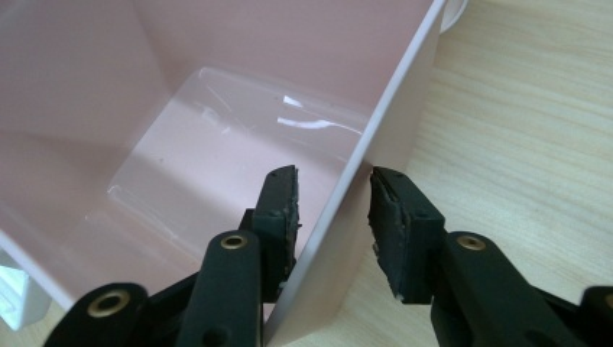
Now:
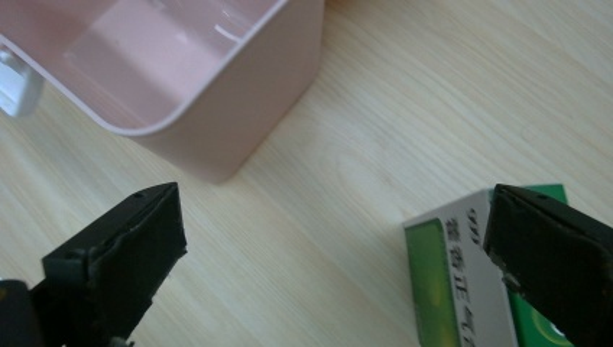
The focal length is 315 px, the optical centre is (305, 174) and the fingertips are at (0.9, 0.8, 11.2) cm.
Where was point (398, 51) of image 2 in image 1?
[510, 85]
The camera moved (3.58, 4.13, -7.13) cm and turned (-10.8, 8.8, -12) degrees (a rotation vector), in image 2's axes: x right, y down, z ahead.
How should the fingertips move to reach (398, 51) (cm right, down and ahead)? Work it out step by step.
Same point in image 1: (510, 85)
Lens distortion: small
With the camera's turn undone = (510, 85) rotated by (10.8, -8.8, 12) degrees = (476, 68)
Disparity in x = 476 - 398 = 78 px
Pixels from centre = 476 - 305 = 171 px
Depth = (focal length * move right - pixels from centre * move ahead) / disparity = (315 * 3.58 - 171 * (-7.13)) / 78 = (1127.7 - (-1219.23)) / 78 = 2346.93 / 78 = 30.1 cm
Right of the camera = (x - centre x) * depth / focal length = (398 - 305) * 30.1 / 315 = 8.9 cm
Down from the camera = (y - centre y) * depth / focal length = (51 - 174) * 30.1 / 315 = -11.8 cm
From the fingertips = (right, down, depth) - fingertips = (8.9, -11.8, 30.1) - (0.9, 0.8, 11.2) = (8.0, -12.6, 18.9) cm
Between the fingers? no
